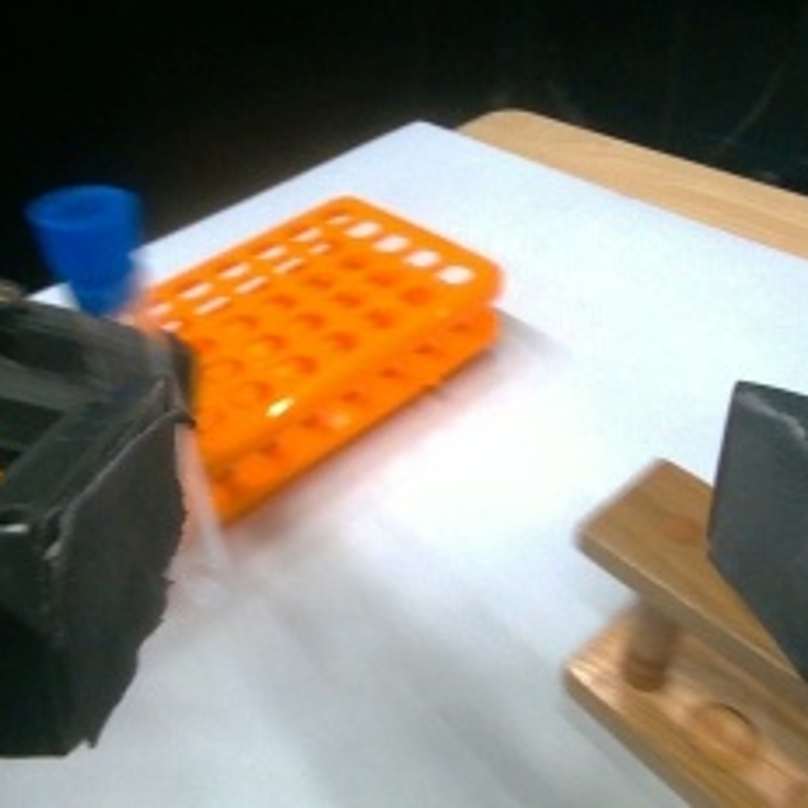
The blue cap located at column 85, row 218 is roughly 1.6 centimeters across.
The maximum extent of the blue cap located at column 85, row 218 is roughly 2.3 centimeters.
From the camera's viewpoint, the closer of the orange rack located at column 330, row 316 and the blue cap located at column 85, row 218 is the blue cap.
